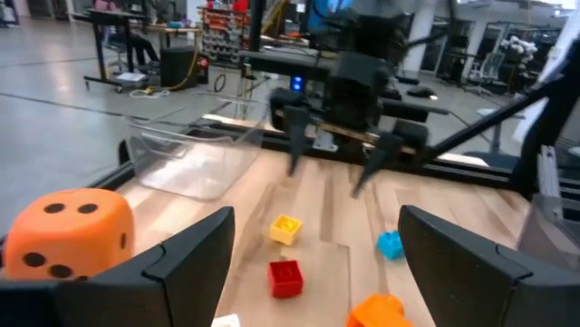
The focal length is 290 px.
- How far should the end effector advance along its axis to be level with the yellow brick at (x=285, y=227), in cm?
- 23.8 cm.
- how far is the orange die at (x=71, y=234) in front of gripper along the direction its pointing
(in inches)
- 4.6 in.
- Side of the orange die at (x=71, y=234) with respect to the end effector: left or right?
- Left.
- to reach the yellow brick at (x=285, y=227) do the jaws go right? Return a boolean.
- False
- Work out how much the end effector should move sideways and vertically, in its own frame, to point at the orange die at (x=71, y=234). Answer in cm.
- 20.0 cm left; 8.4 cm down.
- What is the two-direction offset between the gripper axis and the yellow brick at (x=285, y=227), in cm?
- 2.1 cm left; 15.1 cm down.
